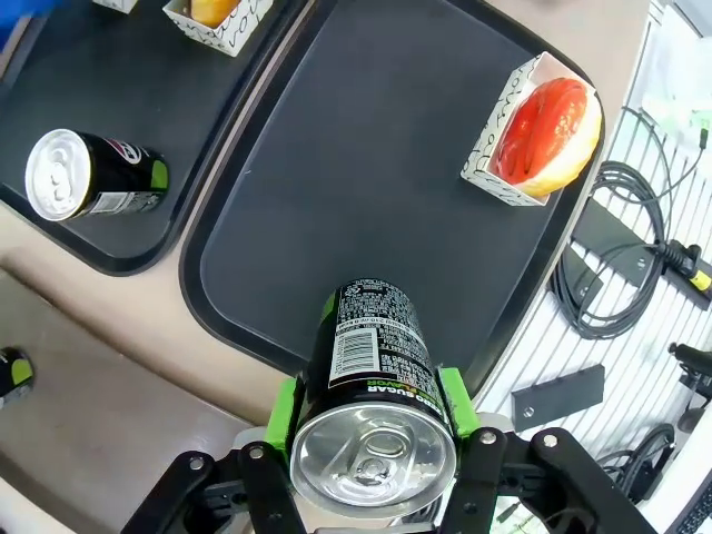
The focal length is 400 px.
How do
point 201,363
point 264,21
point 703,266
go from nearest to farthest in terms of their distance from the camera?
point 264,21 < point 201,363 < point 703,266

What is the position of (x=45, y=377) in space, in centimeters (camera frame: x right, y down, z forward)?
(-31.1, 10.6, 30.8)

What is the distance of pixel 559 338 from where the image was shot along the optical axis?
1.611 feet

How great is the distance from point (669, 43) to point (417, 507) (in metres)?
0.710

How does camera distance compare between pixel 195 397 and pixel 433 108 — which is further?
pixel 195 397

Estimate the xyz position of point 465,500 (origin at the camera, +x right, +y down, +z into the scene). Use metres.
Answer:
(0.024, 0.050, 0.076)

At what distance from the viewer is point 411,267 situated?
311 millimetres

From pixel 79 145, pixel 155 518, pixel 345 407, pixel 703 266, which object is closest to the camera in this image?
pixel 155 518

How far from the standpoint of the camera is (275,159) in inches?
11.45

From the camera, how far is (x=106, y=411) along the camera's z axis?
1.039 ft

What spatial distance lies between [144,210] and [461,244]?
25.5cm

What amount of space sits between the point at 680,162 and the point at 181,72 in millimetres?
662

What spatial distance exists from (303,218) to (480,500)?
25.1cm

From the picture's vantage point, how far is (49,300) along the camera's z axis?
29.8 centimetres

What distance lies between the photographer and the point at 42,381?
30.8cm

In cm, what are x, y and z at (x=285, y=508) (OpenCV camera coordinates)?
(-1.5, 5.2, 7.7)

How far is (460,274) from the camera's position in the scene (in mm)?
314

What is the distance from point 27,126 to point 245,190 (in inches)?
9.36

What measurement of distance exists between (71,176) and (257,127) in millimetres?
148

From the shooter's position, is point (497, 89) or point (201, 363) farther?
point (201, 363)

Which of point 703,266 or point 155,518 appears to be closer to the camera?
point 155,518

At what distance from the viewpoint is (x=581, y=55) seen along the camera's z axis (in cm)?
28.9

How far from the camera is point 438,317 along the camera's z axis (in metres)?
0.319
